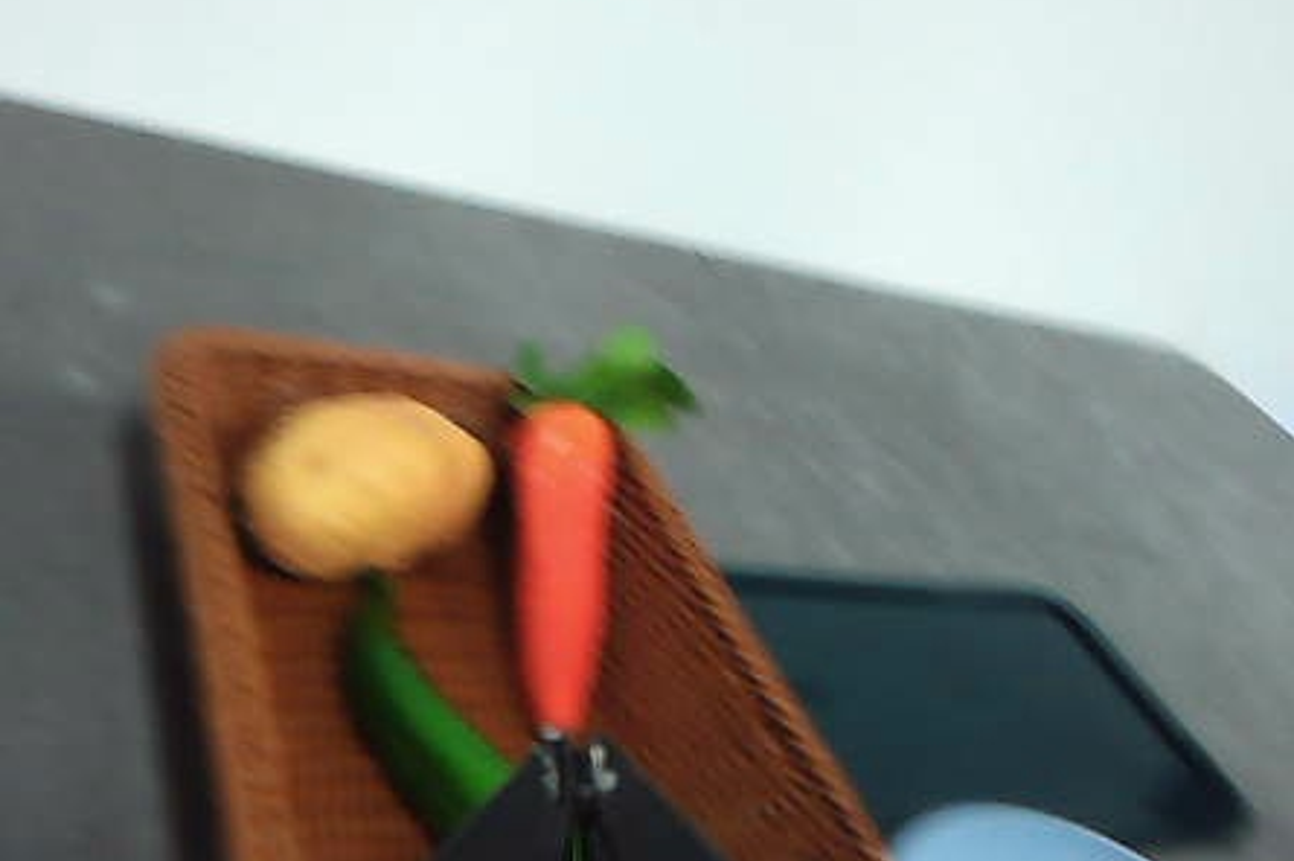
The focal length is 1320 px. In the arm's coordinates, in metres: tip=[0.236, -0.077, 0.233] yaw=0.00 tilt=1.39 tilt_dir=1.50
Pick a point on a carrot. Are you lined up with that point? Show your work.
Carrot: pixel (562, 557)
Spot straight below the gripper: below the image
Error right in the image: about 0.058 m
Error up in the image: about 0.301 m
Image right, in the arm's axes = (cos(yaw), sin(yaw)) = (cos(0.00), sin(0.00)) = (1.000, 0.000)
Image up, in the arm's axes = (-sin(yaw), cos(yaw)) = (0.000, 1.000)
Move = error right * image right + error up * image up = 0.058 * (1.000, 0.000) + 0.301 * (0.000, 1.000) = (0.058, 0.301) m
New position = tip + move = (0.236, -0.077) + (0.058, 0.301) = (0.294, 0.224) m
Distance to move = sqrt(0.058^2 + 0.301^2) = 0.307 m
Lined up (within 0.02 m)? 0.307 >= 0.02, so no
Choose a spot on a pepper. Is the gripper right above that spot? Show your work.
Pepper: pixel (417, 714)
Spot straight below the gripper: below the image
Error right in the image: about 0.017 m
Error up in the image: about 0.215 m
Image right, in the arm's axes = (cos(yaw), sin(yaw)) = (cos(0.00), sin(0.00)) = (1.000, 0.000)
Image up, in the arm's axes = (-sin(yaw), cos(yaw)) = (0.000, 1.000)
Move = error right * image right + error up * image up = 0.017 * (1.000, 0.000) + 0.215 * (0.000, 1.000) = (0.017, 0.215) m
New position = tip + move = (0.236, -0.077) + (0.017, 0.215) = (0.253, 0.138) m
Distance to move = sqrt(0.017^2 + 0.215^2) = 0.216 m
Lined up (within 0.02 m)? 0.216 >= 0.02, so no
